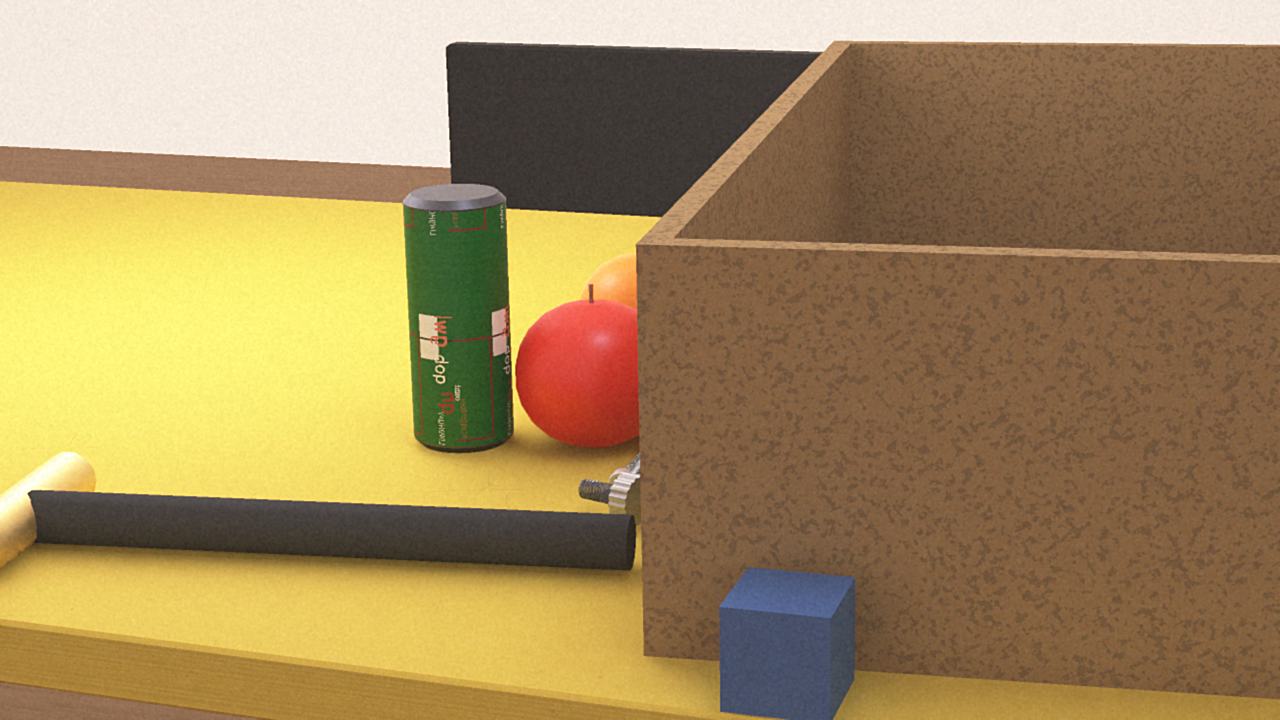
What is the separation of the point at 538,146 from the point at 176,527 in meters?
1.723

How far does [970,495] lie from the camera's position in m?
0.841

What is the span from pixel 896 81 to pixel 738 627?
0.645 m

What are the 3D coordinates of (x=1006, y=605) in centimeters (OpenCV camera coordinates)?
(14.2, 9.5, 85.0)

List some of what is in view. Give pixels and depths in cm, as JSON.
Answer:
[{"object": "block", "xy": [787, 644], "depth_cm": 81.9}, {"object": "hammer", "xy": [301, 525], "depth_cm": 99.0}]

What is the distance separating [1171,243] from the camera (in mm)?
1384

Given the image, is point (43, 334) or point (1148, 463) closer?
point (1148, 463)

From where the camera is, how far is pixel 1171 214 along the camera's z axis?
4.525 feet

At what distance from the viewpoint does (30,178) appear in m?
6.021

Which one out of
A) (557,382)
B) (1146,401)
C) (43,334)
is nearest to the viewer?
(1146,401)

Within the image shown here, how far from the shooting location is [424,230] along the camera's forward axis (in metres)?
1.116

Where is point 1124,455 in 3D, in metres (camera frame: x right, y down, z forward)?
(0.181, 0.036, 0.824)

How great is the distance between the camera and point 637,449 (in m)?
1.149

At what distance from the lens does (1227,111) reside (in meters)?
1.355

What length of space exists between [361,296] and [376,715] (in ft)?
2.070

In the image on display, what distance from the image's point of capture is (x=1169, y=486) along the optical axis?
824 millimetres

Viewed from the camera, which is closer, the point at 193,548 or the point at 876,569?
the point at 876,569
